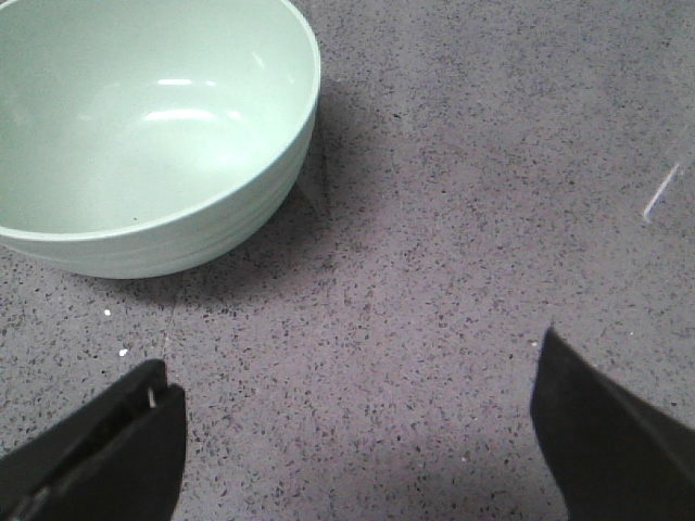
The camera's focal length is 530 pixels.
Quick check: fingertips to the bowl located at <158, 116>, along the approach axis, how far (centimeters)? -> about 26.3 centimetres
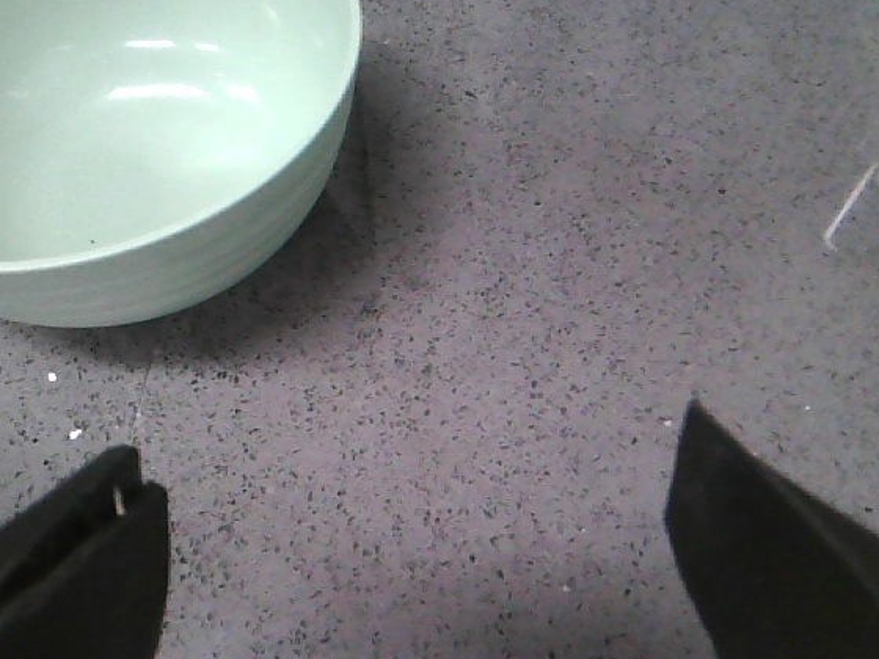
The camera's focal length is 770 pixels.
Quick check: fingertips to the bowl located at <127, 94>, along the approach axis, how far (centimeters)? -> about 26.3 centimetres
